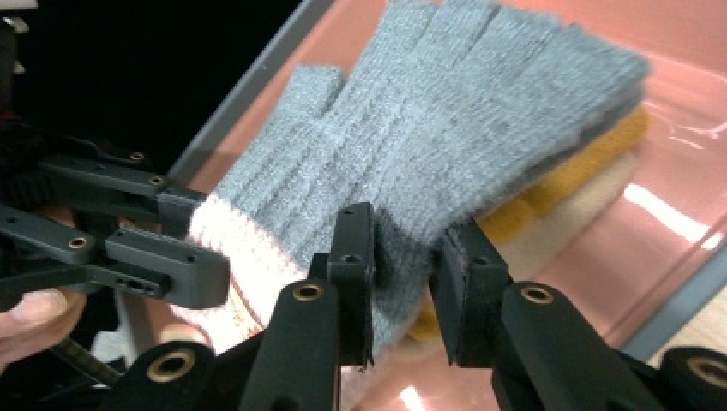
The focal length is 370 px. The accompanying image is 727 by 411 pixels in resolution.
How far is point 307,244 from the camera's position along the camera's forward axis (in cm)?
12.1

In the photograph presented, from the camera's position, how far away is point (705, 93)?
0.158m

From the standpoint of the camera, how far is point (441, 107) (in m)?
0.099

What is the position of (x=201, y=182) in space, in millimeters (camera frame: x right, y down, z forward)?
(-90, -13, 207)

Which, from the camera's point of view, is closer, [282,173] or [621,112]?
[621,112]

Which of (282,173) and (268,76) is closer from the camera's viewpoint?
(282,173)

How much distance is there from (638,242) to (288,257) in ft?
0.464

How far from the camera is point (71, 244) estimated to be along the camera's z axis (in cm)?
12.0

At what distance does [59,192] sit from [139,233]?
60 mm

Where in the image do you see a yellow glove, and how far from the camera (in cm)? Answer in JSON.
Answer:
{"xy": [592, 161], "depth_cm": 15.2}

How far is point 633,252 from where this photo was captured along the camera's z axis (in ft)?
0.501

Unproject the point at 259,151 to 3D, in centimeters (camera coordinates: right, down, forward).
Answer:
(-4.0, -2.1, 14.4)

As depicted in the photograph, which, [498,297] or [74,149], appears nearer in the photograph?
[498,297]

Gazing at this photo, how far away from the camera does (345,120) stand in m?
0.124

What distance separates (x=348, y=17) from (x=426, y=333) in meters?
0.162

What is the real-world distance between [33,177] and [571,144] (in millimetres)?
191

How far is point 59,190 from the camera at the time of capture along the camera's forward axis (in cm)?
15.6

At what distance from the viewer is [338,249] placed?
0.076 m
